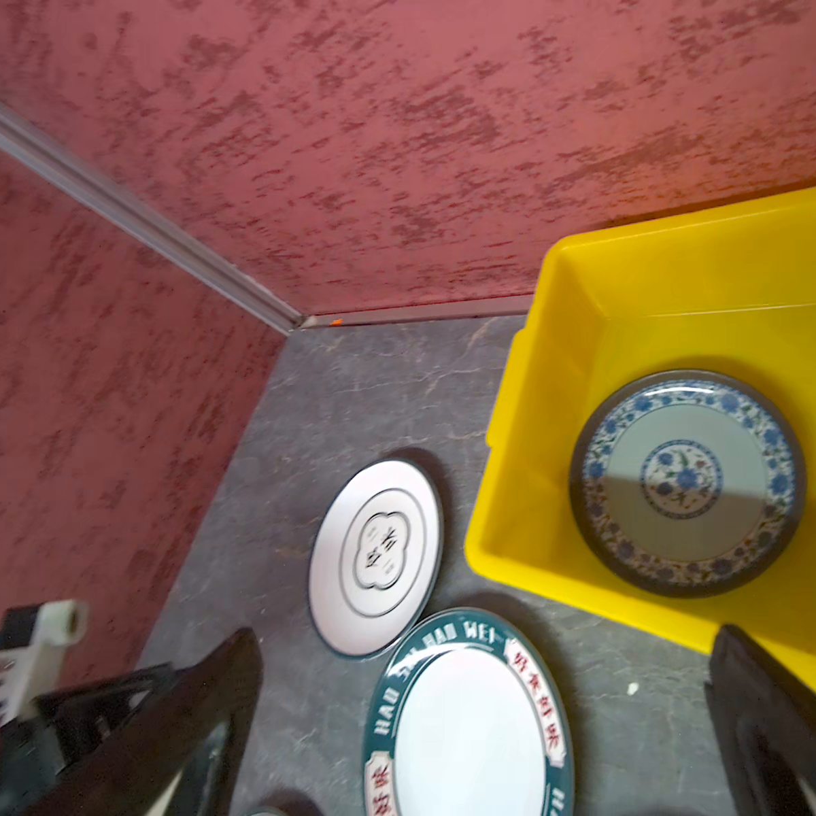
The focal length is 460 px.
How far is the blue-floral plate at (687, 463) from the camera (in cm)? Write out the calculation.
True size ≈ 14.6 cm
Opposite edges: (687, 370), (687, 596)
Apparent size = 596 - 370 = 226 px
Depth = focal length · true size / apparent size = 460 · 14.6 / 226 = 29.7 cm
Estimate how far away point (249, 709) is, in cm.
9.2
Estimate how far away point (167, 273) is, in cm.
69.9
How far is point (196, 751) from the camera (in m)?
0.08
